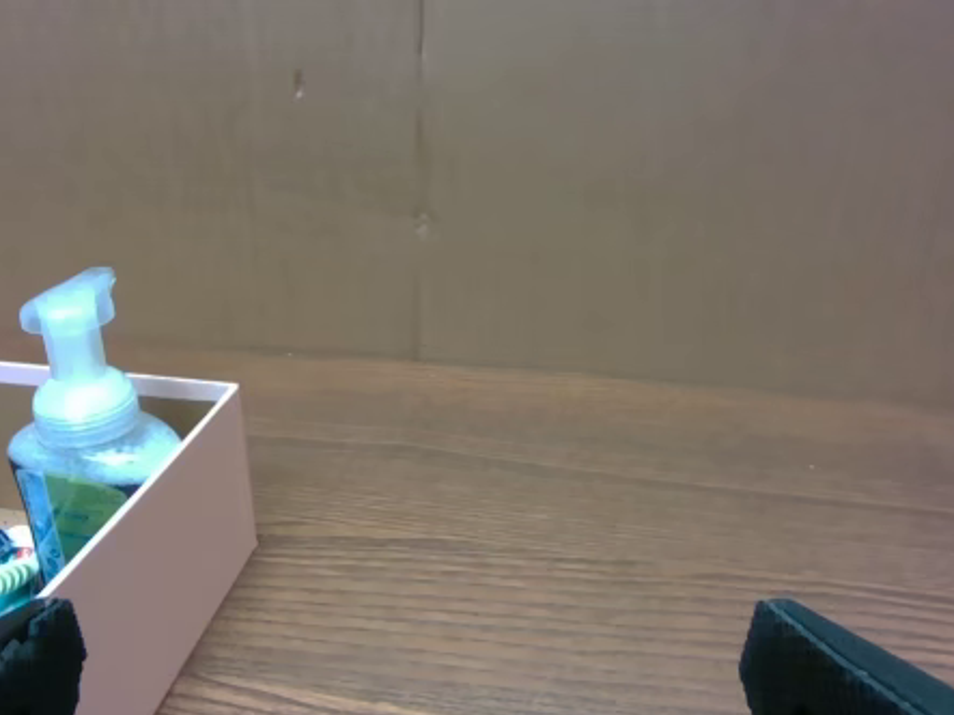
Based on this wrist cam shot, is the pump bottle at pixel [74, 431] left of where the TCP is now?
yes
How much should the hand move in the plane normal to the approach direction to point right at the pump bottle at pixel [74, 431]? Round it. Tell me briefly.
Go 14 cm to the left and 7 cm down.
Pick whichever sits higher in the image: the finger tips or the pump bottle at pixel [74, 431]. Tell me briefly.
In the image, the pump bottle at pixel [74, 431] appears higher than the finger tips.
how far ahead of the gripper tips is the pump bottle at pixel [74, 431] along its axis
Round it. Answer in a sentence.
Ignoring sideways offset, the pump bottle at pixel [74, 431] is ahead of the fingertips along the gripper's pointing direction by 19 cm.
